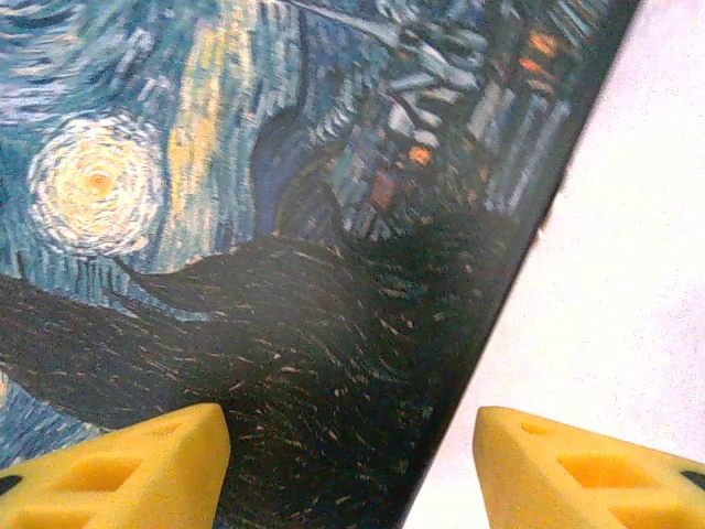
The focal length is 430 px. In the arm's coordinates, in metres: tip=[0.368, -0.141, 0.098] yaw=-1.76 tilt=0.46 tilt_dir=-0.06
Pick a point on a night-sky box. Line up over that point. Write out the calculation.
Night-sky box: at (275, 220)
Where the gripper would land: (350, 426)
Offset right in the picture ≈ -0.015 m
Offset up in the picture ≈ 0.045 m
Picture right, in the arm's axes = (cos(yaw), sin(yaw)) = (cos(-1.76), sin(-1.76)) = (-0.188, -0.982)
Picture up, in the arm's axes = (-sin(yaw), cos(yaw)) = (0.982, -0.188)
Move = offset right × picture right + offset up × picture up = -0.015 × (-0.188, -0.982) + 0.045 × (0.982, -0.188) = (0.047, 0.006) m
Goal = tip + move = (0.368, -0.141) + (0.047, 0.006) = (0.415, -0.135) m
Length of the move = √(0.047² + 0.006²) = 0.047 m
Lined up already (within 0.02 m)? 0.047 ≥ 0.02, so no
